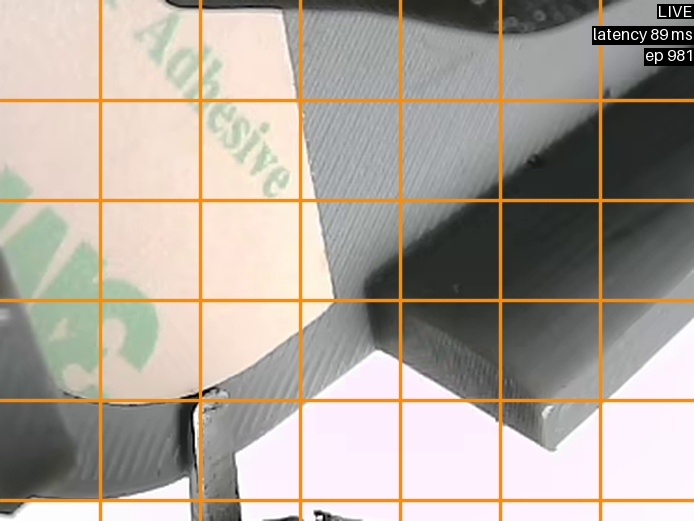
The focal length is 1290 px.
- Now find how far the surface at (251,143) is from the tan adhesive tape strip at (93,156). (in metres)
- 0.015 m
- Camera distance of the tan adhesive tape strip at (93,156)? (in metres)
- 0.088 m
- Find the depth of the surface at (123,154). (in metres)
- 0.090 m
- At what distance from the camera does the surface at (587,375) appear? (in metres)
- 0.109 m
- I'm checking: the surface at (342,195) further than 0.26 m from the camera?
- no
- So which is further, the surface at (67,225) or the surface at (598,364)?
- the surface at (598,364)
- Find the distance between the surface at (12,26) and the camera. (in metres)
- 0.078 m
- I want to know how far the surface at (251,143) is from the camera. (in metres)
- 0.098 m
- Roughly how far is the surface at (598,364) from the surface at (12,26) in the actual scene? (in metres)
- 0.059 m
